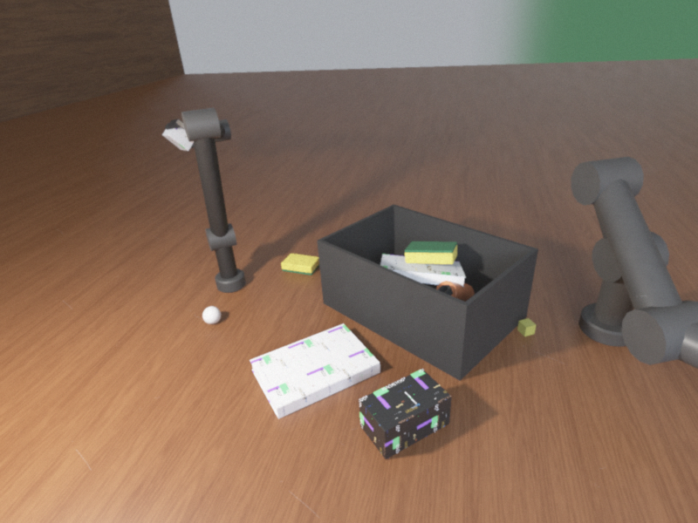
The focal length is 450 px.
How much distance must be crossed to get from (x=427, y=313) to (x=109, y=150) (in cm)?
230.3

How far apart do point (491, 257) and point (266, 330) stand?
20.50 inches

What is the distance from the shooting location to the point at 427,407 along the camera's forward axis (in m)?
0.697

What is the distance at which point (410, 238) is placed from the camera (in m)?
1.134

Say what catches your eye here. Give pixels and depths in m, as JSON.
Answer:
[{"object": "sponge", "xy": [431, 252], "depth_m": 0.953}, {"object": "box", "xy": [178, 138], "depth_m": 1.429}, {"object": "book", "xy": [313, 369], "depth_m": 0.843}]

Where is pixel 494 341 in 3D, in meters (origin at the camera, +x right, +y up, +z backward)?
(0.289, -0.159, -0.890)

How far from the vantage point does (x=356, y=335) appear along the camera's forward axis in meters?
0.962

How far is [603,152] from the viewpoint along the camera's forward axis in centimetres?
194.8

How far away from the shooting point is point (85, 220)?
63.03 inches

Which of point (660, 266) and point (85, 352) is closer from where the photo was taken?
point (660, 266)

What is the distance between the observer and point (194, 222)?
153.4 centimetres

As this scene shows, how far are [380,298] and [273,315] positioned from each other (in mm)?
281

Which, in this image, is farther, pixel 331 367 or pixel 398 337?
pixel 398 337

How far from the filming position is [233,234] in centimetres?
107.7

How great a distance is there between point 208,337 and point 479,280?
623mm

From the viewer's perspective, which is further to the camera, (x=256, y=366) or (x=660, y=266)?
(x=256, y=366)

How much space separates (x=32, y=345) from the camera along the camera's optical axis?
992 millimetres

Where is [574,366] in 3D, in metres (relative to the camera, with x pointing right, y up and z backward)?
(0.426, -0.199, -0.846)
